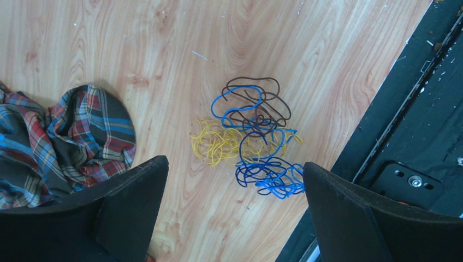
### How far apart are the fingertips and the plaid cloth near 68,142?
29.0 centimeters

